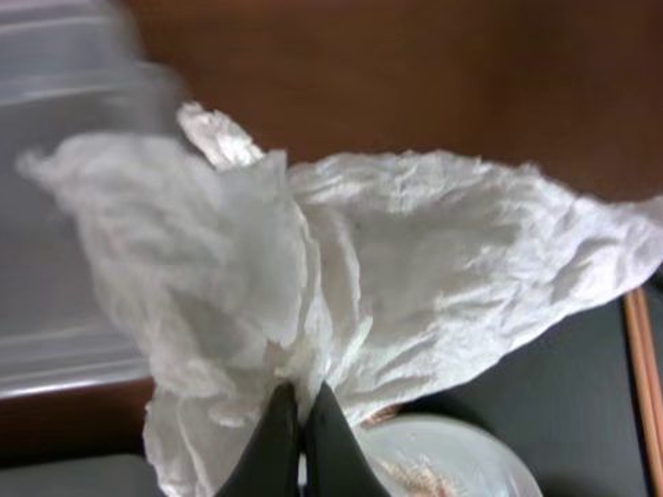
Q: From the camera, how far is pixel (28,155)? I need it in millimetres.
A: Estimated at 298 mm.
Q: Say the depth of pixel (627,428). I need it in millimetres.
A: The camera is 338 mm from pixel (627,428).
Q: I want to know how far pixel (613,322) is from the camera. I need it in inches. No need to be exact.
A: Roughly 13 in from the viewpoint.
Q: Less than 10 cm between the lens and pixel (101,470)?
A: nope
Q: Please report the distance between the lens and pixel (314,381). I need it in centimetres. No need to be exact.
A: It's roughly 9 cm from the lens.
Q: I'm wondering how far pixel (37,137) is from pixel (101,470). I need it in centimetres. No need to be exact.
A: Estimated: 24 cm.
